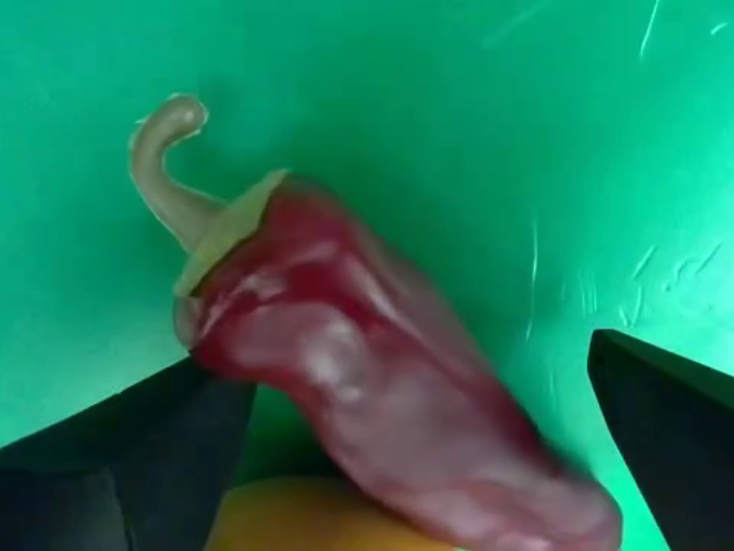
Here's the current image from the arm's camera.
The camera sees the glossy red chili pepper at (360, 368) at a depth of 8 centimetres.
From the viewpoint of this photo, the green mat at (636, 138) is 10 centimetres away.
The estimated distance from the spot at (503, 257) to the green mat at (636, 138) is 4 centimetres.
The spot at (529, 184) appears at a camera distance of 10 centimetres.
